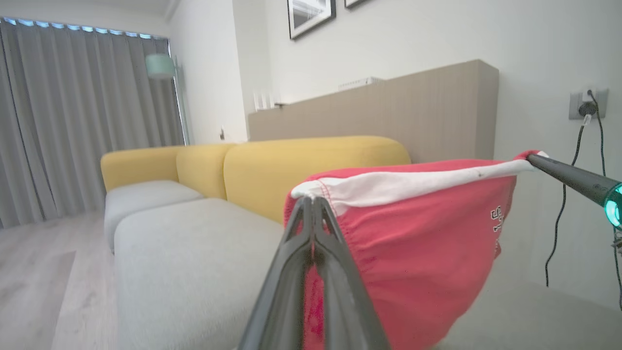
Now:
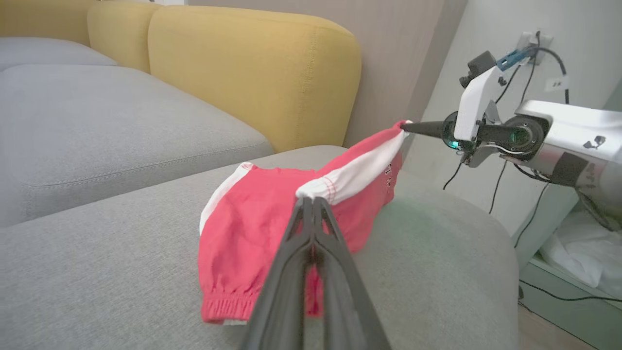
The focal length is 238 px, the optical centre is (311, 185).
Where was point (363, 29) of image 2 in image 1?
[404, 132]
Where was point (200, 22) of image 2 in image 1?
[264, 157]
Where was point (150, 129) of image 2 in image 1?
[238, 269]
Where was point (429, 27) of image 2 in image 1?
[471, 119]
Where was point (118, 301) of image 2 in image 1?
out of view
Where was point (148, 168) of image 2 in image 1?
[241, 315]
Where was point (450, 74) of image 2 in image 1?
[506, 146]
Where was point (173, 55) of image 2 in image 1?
[244, 183]
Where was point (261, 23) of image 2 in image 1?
[315, 152]
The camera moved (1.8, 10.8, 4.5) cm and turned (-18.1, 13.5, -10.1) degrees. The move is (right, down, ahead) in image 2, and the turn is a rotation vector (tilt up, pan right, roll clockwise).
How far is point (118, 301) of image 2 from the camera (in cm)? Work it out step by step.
Same point in image 1: out of view, so can't triangulate
Depth by eye ≈ 18.5 cm
